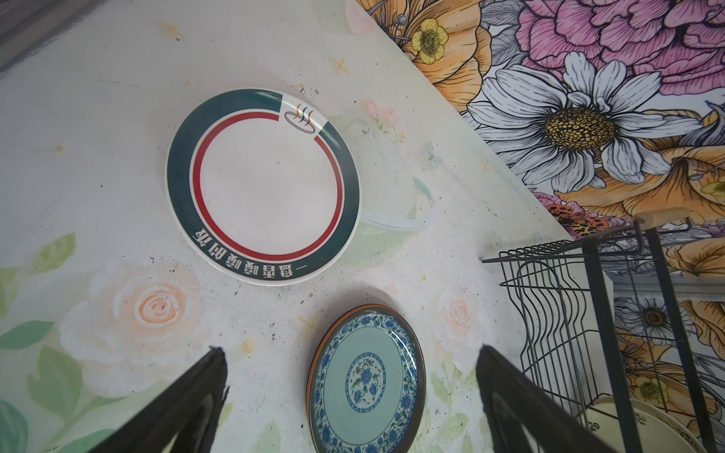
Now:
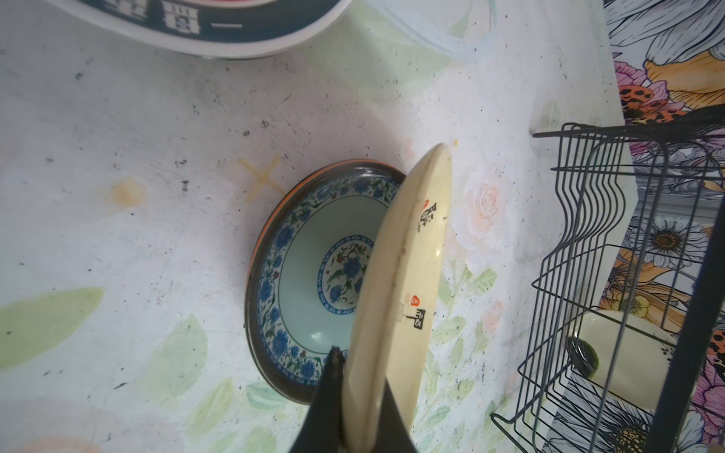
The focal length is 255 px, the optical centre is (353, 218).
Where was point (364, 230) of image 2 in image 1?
[371, 348]
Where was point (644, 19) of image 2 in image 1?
[538, 171]
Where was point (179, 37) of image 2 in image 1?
[286, 279]
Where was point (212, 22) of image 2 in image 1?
[296, 267]
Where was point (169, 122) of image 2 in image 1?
[268, 305]
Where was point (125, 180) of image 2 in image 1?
[248, 339]
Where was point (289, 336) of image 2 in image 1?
[331, 430]
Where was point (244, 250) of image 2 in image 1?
[301, 371]
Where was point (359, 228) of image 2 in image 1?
[367, 348]
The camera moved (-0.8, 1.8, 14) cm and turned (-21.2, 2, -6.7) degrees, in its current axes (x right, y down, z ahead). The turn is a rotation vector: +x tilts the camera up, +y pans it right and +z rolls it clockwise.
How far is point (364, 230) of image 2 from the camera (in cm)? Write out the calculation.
Match in image 1: (371, 348)
Lens distortion: small, but non-square pixels can throw off triangulation
Depth ≈ 17.9 cm
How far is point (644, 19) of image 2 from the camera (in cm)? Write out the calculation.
Match in image 1: (538, 171)
Lens distortion: small, but non-square pixels can throw off triangulation
Depth ≈ 34.9 cm
